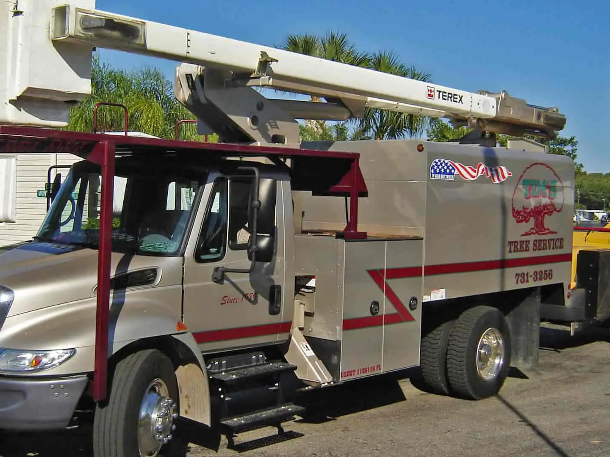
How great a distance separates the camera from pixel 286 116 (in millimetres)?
8249

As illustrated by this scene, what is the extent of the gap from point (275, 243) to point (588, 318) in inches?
245

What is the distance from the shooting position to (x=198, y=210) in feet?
21.9

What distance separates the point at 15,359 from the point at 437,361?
16.9 feet

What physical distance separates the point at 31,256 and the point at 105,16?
1.95 meters

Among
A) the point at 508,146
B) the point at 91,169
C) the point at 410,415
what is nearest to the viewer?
the point at 91,169

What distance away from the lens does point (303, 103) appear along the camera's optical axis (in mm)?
8922

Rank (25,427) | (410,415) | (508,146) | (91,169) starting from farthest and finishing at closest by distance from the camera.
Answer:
(508,146) > (410,415) > (91,169) > (25,427)

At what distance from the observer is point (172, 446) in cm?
721

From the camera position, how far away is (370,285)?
303 inches

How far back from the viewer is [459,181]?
8.92m

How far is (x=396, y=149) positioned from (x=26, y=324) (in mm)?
4388

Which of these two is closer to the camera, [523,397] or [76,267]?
[76,267]

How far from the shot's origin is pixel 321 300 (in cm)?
748

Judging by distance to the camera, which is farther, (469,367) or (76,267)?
(469,367)

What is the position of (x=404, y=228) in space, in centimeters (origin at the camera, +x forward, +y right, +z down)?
(847, 104, 0)

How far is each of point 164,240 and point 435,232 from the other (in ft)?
10.4

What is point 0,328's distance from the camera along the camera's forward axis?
5.59 meters

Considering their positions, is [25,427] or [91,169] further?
[91,169]

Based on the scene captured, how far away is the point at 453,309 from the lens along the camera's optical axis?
31.0 feet

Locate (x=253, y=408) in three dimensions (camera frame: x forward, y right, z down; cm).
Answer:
(780, -50, 174)

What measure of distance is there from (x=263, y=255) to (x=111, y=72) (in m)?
15.5

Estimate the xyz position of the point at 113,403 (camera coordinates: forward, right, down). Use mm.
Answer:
(5803, -1380, 1264)
